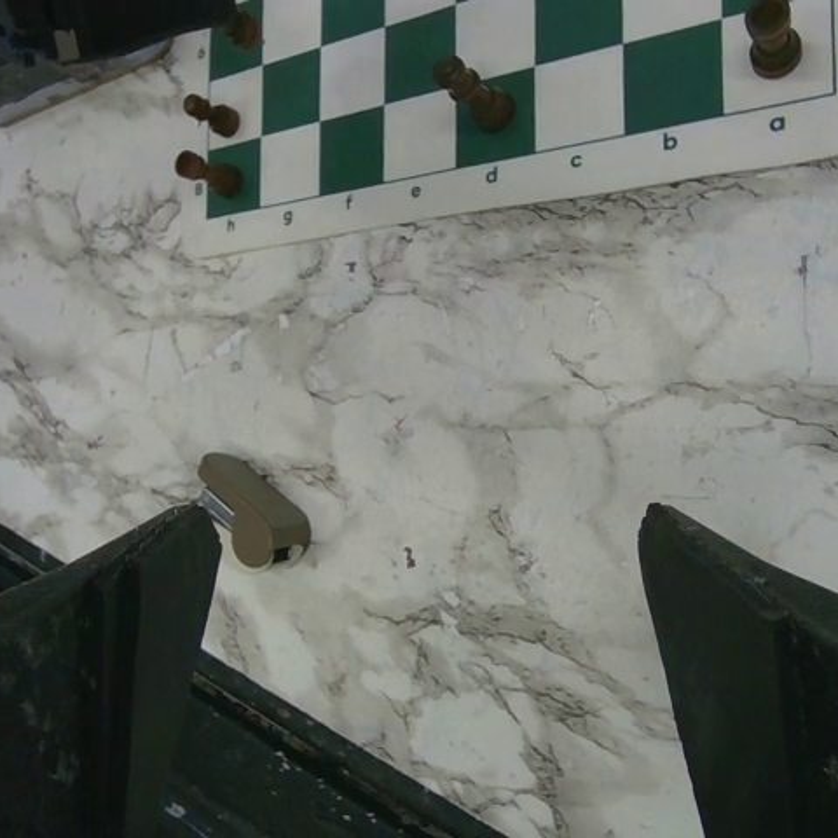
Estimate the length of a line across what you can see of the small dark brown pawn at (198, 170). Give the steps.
Actual size ≈ 3.4 cm
Endpoints: (175, 163), (241, 185)
Apparent size = √((241 − 175)² + (185 − 163)²) = 70 px
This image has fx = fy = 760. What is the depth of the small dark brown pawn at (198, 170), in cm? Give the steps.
Distance = focal length × actual size ÷ apparent size = 760 × 3.4 ÷ 70 = 36.9 cm
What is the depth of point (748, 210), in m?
0.27
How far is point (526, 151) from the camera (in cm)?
31.4
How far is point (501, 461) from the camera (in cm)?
31.8
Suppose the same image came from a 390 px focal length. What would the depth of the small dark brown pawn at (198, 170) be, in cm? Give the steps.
Distance = focal length × actual size ÷ apparent size = 390 × 3.4 ÷ 70 = 18.9 cm
